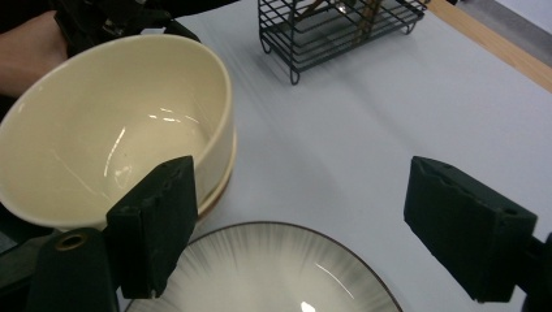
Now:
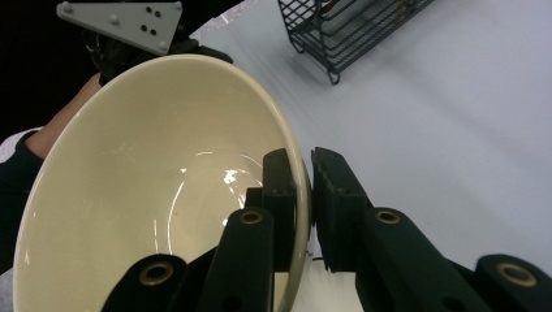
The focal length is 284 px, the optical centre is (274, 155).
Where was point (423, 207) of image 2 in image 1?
[357, 196]
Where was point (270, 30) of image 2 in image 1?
[241, 29]
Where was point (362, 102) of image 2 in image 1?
[315, 103]
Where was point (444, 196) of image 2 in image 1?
[375, 189]
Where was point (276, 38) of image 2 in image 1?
[245, 36]
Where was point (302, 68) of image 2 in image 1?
[266, 66]
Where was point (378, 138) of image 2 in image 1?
[325, 134]
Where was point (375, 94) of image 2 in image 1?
[327, 99]
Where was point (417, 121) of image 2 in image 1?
[359, 126]
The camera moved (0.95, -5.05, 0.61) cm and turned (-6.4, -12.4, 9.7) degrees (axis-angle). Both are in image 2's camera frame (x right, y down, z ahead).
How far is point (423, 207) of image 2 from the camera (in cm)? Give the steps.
In image 1: (357, 196)
Lens distortion: small
Without the rotation = (357, 196) rotated by (6.4, 12.4, -9.7) degrees = (432, 145)
Disparity in y = 145 - 207 = -62 px
Pixels from centre = 145 - 155 = -10 px
Depth = (focal length · move down - pixels from centre · move ahead) / disparity = (284 · (-5.05) - (-10) · 0.61) / (-62) = (-1434.2 - (-6.1)) / (-62) = -1428.1 / (-62) = 23.0 cm
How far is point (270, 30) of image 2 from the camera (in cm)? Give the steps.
In image 1: (241, 29)
Lens distortion: small
Without the rotation = (241, 29) rotated by (6.4, 12.4, -9.7) degrees = (278, -7)
Disparity in y = -7 - 30 = -37 px
Pixels from centre = -7 - 155 = -162 px
Depth = (focal length · move down - pixels from centre · move ahead) / disparity = (284 · (-5.05) - (-162) · 0.61) / (-37) = (-1434.2 - (-98.82)) / (-37) = -1335.38 / (-37) = 36.1 cm
